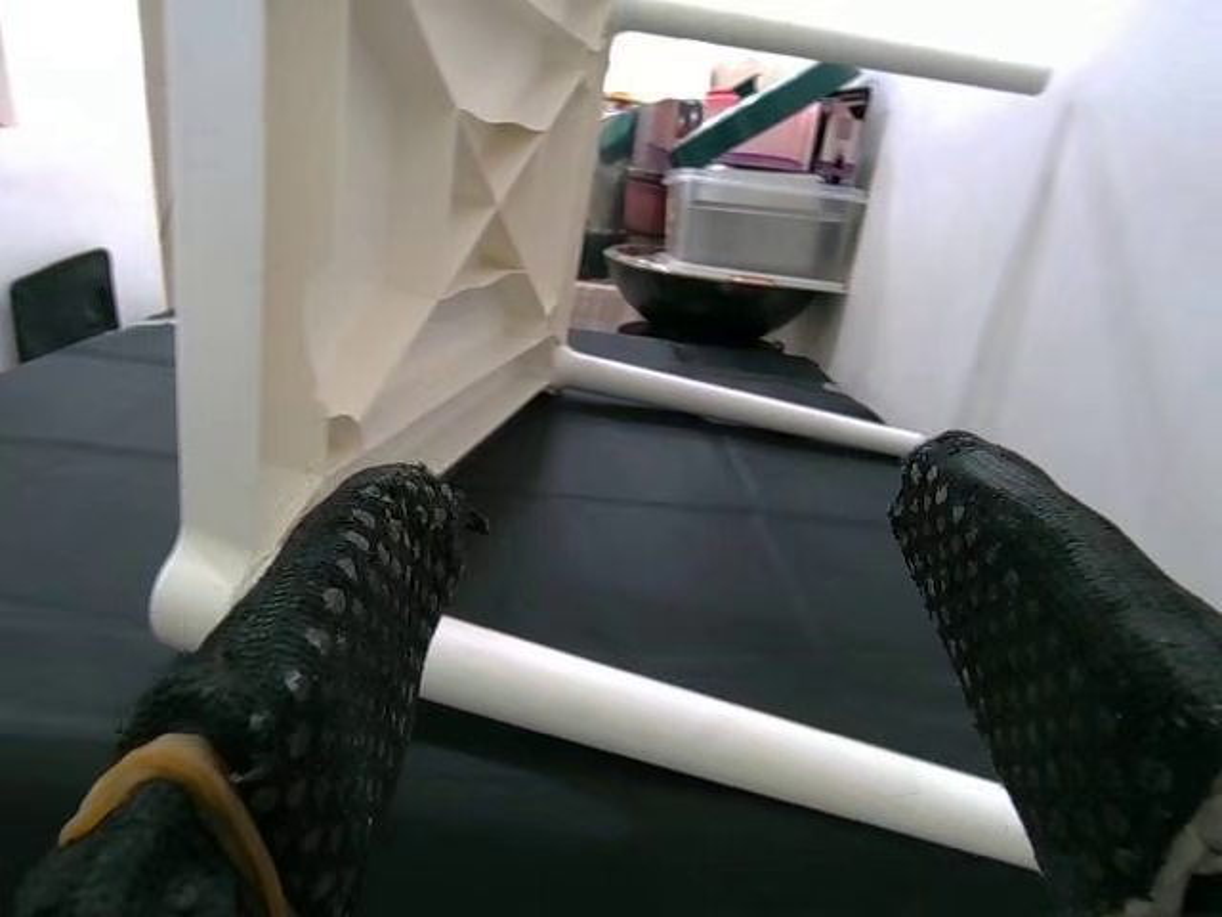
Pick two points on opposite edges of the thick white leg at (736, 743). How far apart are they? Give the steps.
Real size ≈ 2.8 cm
Opposite edges: (724, 785), (747, 710)
Size in pixels = sqrt((747 - 724)^2 + (785 - 710)^2) = 78 px
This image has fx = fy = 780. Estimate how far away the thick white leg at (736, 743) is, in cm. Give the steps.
Distance = focal length * real size / size in pixels = 780 * 2.8 / 78 = 28.0 cm
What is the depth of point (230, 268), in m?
0.272
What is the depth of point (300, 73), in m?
0.257
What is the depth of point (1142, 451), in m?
0.499
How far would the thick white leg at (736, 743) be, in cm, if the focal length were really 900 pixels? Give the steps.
Distance = focal length * real size / size in pixels = 900 * 2.8 / 78 = 32.3 cm
